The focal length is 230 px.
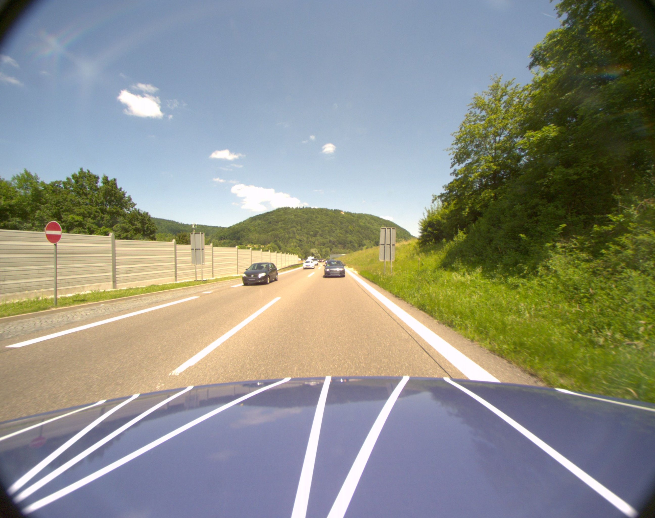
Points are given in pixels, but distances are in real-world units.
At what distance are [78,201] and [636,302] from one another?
50564 millimetres

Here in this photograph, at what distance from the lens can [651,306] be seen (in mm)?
4355

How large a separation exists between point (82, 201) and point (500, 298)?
4878cm

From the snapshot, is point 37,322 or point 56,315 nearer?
point 37,322

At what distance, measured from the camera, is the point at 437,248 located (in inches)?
847

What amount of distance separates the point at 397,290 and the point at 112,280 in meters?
14.7

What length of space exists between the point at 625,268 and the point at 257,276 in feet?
47.7

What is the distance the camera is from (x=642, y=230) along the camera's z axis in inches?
222

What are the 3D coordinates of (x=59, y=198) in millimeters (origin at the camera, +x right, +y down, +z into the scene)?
(-35215, -8189, 30070)

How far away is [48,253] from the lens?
32.6 feet

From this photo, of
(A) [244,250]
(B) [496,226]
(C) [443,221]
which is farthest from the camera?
(A) [244,250]

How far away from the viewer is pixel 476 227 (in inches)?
594

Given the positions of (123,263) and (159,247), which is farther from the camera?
(159,247)

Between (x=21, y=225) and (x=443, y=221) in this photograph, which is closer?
(x=443, y=221)

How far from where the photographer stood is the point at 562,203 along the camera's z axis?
876 cm

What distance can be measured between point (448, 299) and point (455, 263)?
6.43 m

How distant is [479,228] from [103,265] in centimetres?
2118

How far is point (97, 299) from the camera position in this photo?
1007cm

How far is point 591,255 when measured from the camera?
7177 millimetres

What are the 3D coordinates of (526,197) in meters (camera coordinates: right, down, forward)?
(9.37, -3.01, 10.89)

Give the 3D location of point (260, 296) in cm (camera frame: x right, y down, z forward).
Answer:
(-316, 163, 1071)

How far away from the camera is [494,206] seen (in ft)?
42.7

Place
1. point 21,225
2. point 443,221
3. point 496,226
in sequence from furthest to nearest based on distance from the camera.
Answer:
1. point 21,225
2. point 443,221
3. point 496,226
